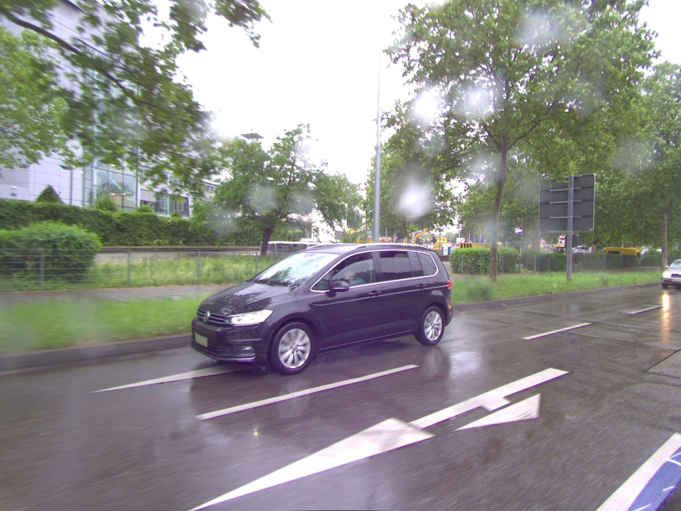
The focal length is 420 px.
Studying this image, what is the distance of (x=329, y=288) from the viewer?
223 inches

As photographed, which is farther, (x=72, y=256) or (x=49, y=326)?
(x=72, y=256)

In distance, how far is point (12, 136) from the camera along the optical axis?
2696cm

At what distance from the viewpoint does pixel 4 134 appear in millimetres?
26572

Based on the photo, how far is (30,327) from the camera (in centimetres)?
695

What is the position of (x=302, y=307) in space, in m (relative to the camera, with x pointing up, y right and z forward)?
(-0.63, -0.47, 5.29)

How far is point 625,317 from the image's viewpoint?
33.9 feet

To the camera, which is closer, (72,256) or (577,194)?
(72,256)

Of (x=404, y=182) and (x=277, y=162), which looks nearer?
(x=404, y=182)

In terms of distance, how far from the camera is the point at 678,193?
3119 cm

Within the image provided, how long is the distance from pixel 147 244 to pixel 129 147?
61.0ft

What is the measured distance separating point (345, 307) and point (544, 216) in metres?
19.3

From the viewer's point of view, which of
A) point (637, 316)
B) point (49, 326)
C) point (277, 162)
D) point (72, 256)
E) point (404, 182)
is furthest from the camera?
point (277, 162)

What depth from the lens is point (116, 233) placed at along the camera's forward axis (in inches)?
947

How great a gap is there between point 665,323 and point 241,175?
22.7m

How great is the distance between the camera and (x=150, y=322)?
7.50 metres

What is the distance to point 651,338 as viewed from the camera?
7.72 m

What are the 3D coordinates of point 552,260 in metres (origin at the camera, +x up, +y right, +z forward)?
(-0.40, 17.94, 35.74)

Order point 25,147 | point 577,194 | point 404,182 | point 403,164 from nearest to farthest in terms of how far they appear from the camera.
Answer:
1. point 403,164
2. point 404,182
3. point 577,194
4. point 25,147

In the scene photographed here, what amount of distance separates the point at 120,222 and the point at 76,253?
9603mm

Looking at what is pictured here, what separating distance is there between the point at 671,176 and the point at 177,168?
104 feet

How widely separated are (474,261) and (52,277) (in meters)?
23.6

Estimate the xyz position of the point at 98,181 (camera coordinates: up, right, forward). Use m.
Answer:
(9.70, -33.15, 57.78)
